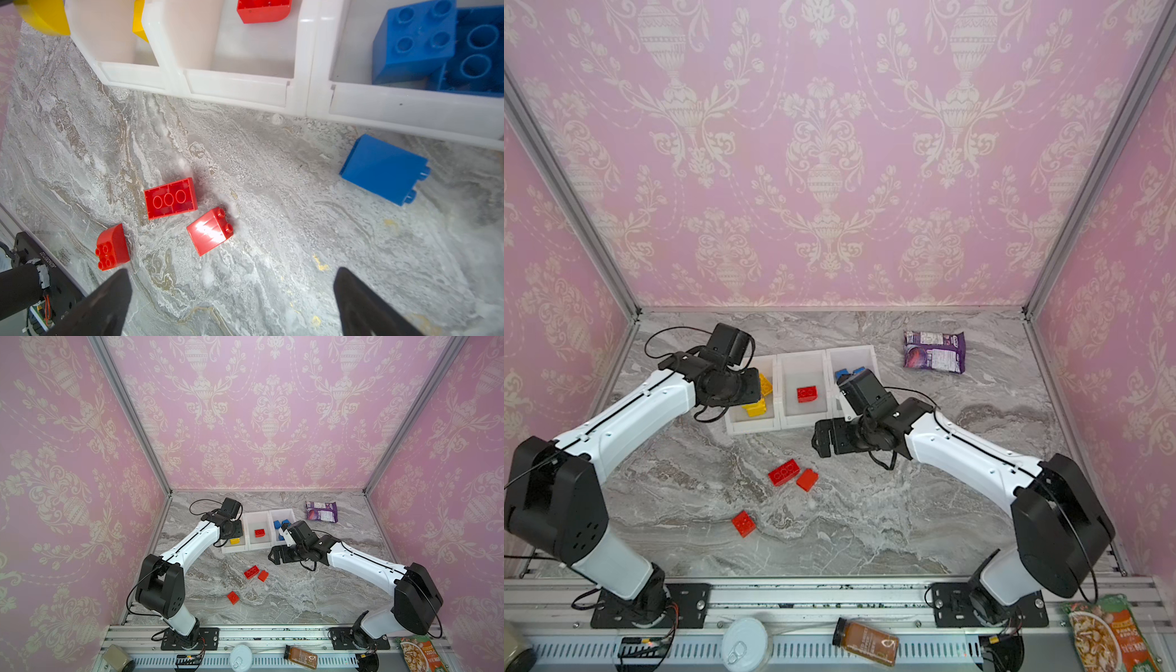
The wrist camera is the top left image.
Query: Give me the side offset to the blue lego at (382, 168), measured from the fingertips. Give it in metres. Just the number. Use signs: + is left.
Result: -0.102
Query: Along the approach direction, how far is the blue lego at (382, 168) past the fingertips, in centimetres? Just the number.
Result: 5.7
